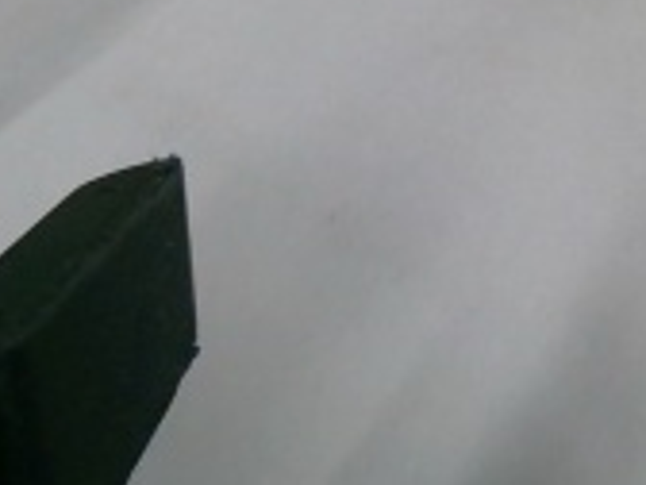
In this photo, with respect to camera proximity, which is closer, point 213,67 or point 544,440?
point 544,440

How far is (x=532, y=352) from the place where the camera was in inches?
5.82

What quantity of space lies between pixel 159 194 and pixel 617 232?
0.10 meters

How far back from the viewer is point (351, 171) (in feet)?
0.56

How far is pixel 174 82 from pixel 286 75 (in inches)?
0.94

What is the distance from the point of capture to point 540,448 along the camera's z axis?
13.9 centimetres

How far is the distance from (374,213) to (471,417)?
0.144ft

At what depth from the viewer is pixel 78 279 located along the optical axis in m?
0.07

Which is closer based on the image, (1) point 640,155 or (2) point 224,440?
(2) point 224,440

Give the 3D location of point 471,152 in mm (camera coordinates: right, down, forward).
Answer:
(31, -19, 171)

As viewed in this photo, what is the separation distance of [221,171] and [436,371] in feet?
0.20

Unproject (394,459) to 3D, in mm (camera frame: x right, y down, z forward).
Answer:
(12, 35, 140)

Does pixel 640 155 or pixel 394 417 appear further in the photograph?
pixel 640 155

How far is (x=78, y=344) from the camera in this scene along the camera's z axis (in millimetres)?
75

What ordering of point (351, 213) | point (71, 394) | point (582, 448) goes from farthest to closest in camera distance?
1. point (351, 213)
2. point (582, 448)
3. point (71, 394)

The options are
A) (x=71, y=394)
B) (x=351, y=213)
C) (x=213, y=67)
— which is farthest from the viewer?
(x=213, y=67)

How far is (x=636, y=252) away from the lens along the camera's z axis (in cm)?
15.7

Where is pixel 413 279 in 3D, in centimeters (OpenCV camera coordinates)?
(1.7, 0.7, 15.6)

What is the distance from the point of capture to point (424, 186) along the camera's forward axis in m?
0.17

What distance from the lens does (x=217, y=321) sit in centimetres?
15.4

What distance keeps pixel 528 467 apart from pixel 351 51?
9.7 cm

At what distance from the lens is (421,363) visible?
5.82 inches
